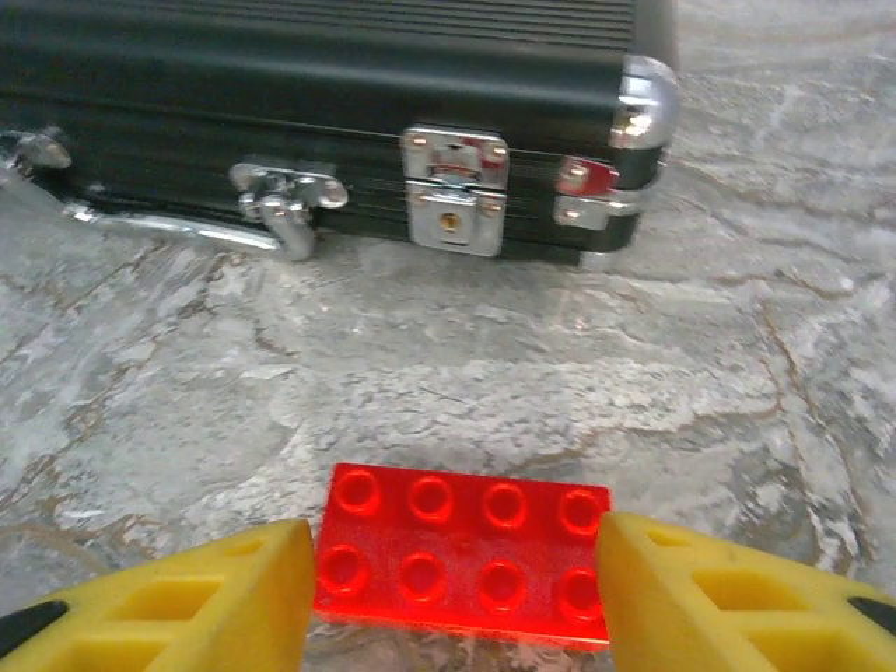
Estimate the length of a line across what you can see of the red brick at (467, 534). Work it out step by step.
Real size: about 3.1 cm
Edge pixels: (458, 633), (473, 474)
Apparent size = sqrt((473 - 458)^2 + (633 - 474)^2) = 160 px
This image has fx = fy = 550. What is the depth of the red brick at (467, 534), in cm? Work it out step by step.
Distance = focal length * real size / apparent size = 550 * 3.1 / 160 = 10.7 cm
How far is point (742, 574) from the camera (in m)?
0.071
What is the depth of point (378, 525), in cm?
11.6
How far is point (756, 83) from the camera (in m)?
0.246
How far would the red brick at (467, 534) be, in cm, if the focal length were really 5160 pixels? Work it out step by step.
Distance = focal length * real size / apparent size = 5160 * 3.1 / 160 = 100.0 cm
